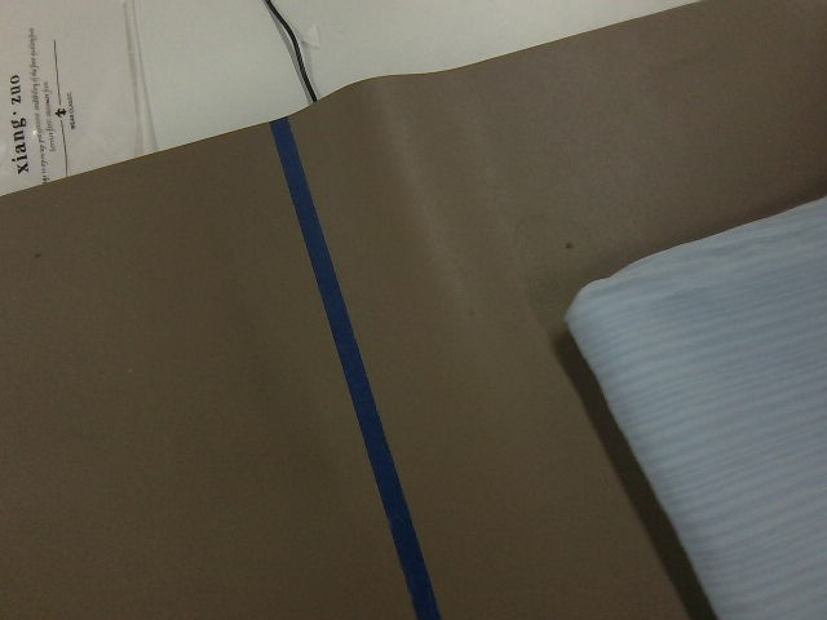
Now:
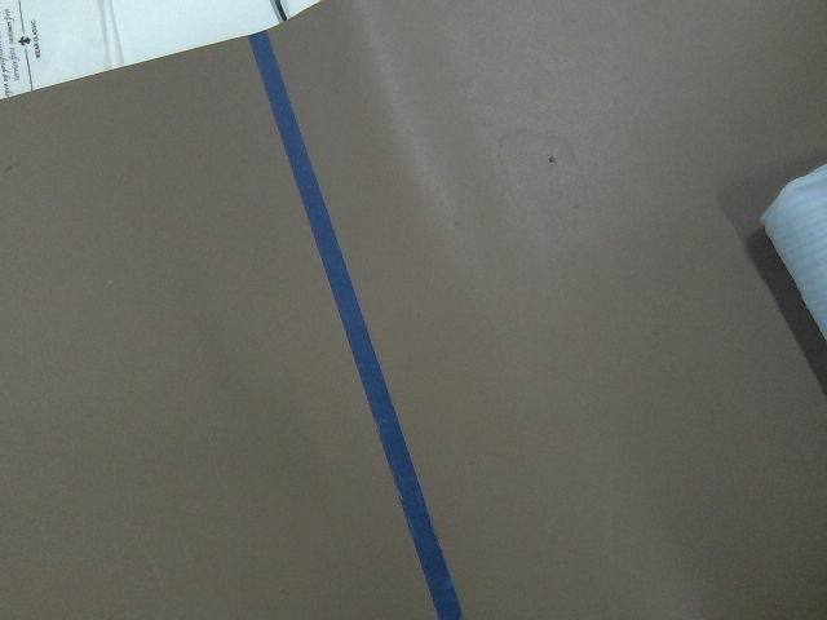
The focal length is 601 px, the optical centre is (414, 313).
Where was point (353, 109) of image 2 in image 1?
[370, 194]
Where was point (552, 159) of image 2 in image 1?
[569, 245]
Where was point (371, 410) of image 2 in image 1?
[381, 505]
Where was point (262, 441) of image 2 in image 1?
[270, 535]
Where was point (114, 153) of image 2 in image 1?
[136, 237]
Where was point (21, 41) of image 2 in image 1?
[57, 113]
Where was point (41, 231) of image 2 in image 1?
[64, 316]
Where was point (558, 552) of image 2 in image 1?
out of view
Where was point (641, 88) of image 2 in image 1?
[663, 171]
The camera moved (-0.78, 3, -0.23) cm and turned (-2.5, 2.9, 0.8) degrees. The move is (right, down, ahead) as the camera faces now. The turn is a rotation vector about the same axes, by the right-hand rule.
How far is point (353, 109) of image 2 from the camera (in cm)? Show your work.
Match in image 1: (370, 194)
Lens distortion: small
With the camera's turn undone = (370, 194) rotated by (2.5, -2.9, -0.8) degrees = (337, 167)
Disparity in y = 167 − 109 = 58 px
Pixels from centre = 167 − 313 = -146 px
Depth = (focal length × move down − pixels from centre × move ahead) / disparity = (601 × 3 − (-146) × (-0.23)) / 58 = (1803 − 33.58) / 58 = 1769.42 / 58 = 30.5 cm
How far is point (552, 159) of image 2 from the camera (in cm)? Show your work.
Match in image 1: (569, 245)
Lens distortion: small
With the camera's turn undone = (569, 245) rotated by (2.5, -2.9, -0.8) degrees = (537, 217)
Disparity in y = 217 − 159 = 58 px
Pixels from centre = 217 − 313 = -96 px
Depth = (focal length × move down − pixels from centre × move ahead) / disparity = (601 × 3 − (-96) × (-0.23)) / 58 = (1803 − 22.08) / 58 = 1780.92 / 58 = 30.7 cm
